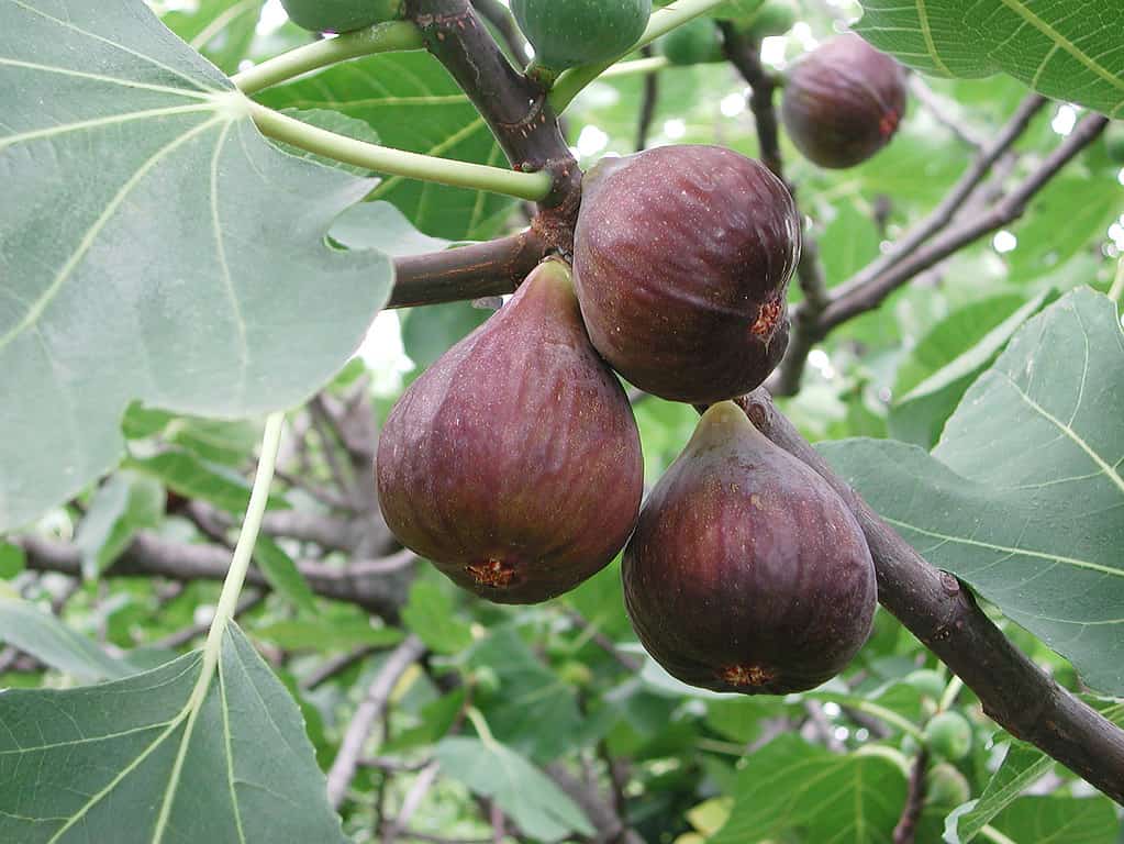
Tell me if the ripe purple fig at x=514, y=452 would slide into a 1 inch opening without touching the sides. no
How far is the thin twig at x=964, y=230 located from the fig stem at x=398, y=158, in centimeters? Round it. That's roughly 32 centimeters.
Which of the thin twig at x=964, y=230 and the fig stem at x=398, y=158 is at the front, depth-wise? The fig stem, by the look of it.
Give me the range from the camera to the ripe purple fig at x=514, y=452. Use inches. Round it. It's about 13 inches away.
